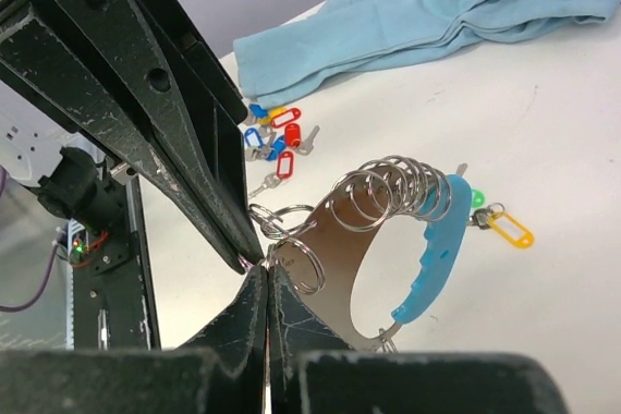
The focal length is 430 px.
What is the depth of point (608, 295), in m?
0.380
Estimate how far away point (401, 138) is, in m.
0.550
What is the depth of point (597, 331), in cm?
36.9
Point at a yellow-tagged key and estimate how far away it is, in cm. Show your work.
Location: (500, 221)
Edges: (490, 213), (531, 246)
Size in pixels = sqrt((531 - 490)**2 + (246 - 213)**2) = 53 px
True size ~ 5.1 cm
Depth = focal length * true size / size in pixels = 430 * 5.1 / 53 = 41.4 cm
